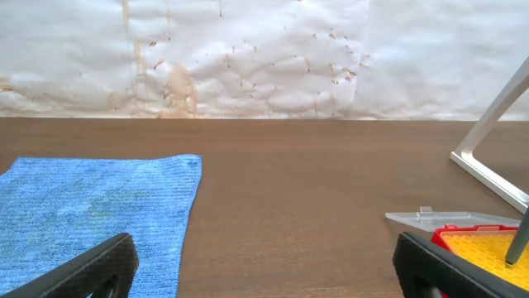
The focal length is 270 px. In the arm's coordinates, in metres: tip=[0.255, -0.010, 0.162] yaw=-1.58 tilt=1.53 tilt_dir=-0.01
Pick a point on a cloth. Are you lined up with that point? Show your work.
Cloth: pixel (74, 201)
Where the gripper would land if lowered vertically: below the image
Gap right in the image ≈ -0.251 m
Gap up in the image ≈ 0.193 m
Image right, in the arm's axes = (cos(yaw), sin(yaw)) = (cos(-1.58), sin(-1.58)) = (-0.009, -1.000)
Image up, in the arm's axes = (-sin(yaw), cos(yaw)) = (1.000, -0.009)
Move = gap right × image right + gap up × image up = -0.251 × (-0.009, -1.000) + 0.193 × (1.000, -0.009) = (0.195, 0.249) m
Goal = tip + move = (0.255, -0.010) + (0.195, 0.249) = (0.450, 0.239) m
Length of the move = √(0.195² + 0.249²) = 0.316 m
Lined up (within 0.02 m)? 0.316 ≥ 0.02, so no
